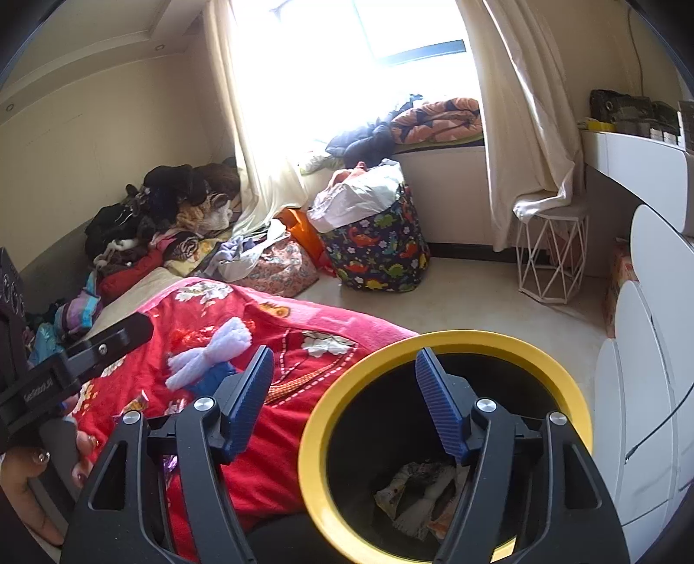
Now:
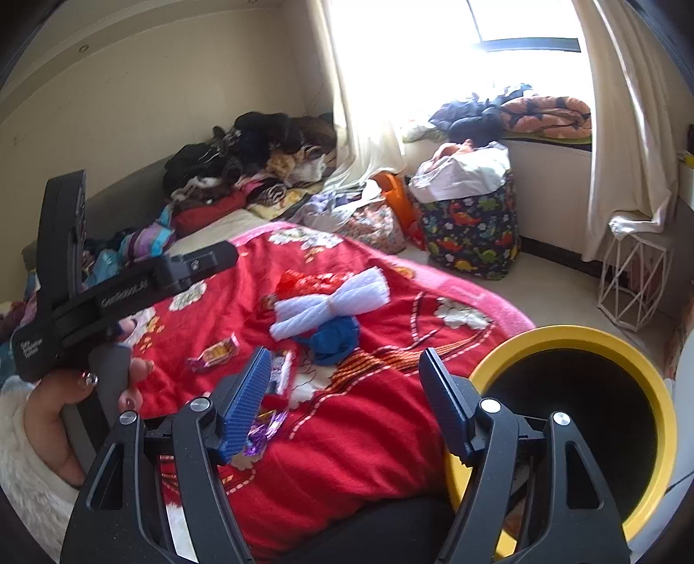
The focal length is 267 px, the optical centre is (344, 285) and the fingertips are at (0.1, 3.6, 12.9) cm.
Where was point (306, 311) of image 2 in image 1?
[189, 363]
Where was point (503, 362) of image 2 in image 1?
[356, 382]
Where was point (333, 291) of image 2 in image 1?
[208, 342]
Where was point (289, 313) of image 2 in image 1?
[179, 366]
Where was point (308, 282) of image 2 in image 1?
[192, 337]
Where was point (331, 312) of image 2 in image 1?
[208, 361]
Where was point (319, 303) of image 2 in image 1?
[197, 355]
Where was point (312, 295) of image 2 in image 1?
[194, 348]
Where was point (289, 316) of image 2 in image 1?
[178, 369]
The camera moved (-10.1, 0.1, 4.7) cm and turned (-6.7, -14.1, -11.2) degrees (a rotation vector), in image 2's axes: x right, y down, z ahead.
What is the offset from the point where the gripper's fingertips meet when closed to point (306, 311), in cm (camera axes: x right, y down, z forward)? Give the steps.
In image 1: (189, 363)
Lens distortion: too large to triangulate
Estimated depth ≈ 32.0 cm
Right of the camera ≈ -4.7 cm
Down from the camera ≈ 3.2 cm
Offset = (right, down, depth) − fingertips = (-4.7, 3.2, 32.0) − (0.1, 3.6, 12.9) = (-4.8, -0.4, 19.1) cm
Between the fingers? no
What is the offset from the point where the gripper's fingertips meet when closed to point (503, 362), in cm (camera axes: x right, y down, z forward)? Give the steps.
In image 1: (356, 382)
Lens distortion: too large to triangulate
Estimated depth ≈ 23.1 cm
Right of the camera ≈ 16.3 cm
Down from the camera ≈ 7.9 cm
Offset = (right, down, depth) − fingertips = (16.3, 7.9, 23.1) − (0.1, 3.6, 12.9) = (16.2, 4.3, 10.2) cm
Between the fingers? no
